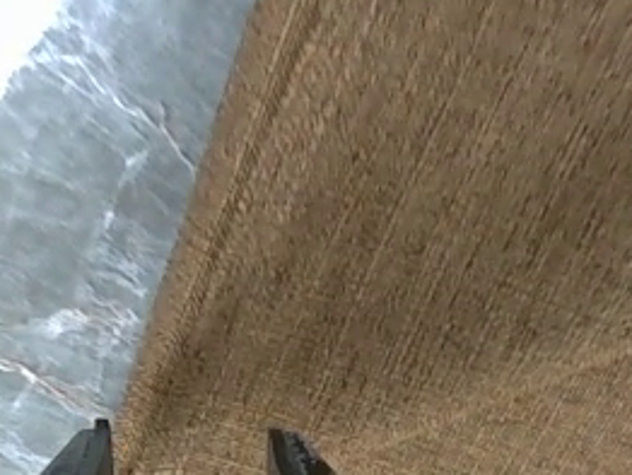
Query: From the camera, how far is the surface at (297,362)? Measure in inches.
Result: Around 6.5 inches.
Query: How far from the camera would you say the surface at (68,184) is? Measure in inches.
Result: 6.6 inches from the camera.
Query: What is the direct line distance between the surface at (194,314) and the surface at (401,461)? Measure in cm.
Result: Straight line: 5.2 centimetres.
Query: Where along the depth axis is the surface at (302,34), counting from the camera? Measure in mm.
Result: Somewhere near 146 millimetres.
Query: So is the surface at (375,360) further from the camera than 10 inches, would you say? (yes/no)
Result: no
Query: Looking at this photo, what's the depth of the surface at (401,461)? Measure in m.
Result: Looks like 0.183 metres.
